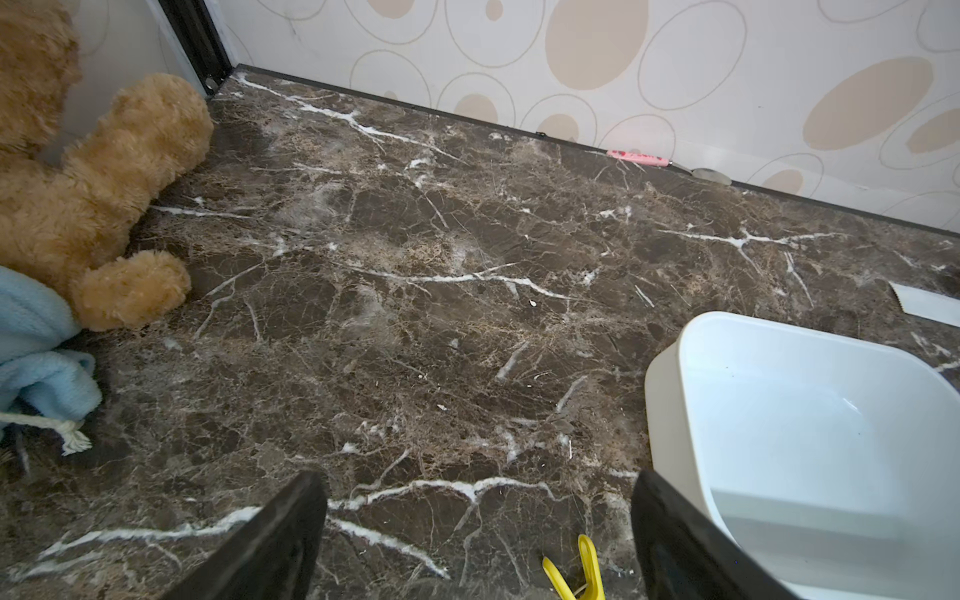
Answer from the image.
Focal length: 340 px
Is the yellow clothespin to your left, gripper-wise? Yes or no? no
What is the forward (approach-axis) distance from the jaw tips to the yellow clothespin in mm? 65
Robot, how far up or down in your own frame do you need to shift to line up with the yellow clothespin in mm? 152 down
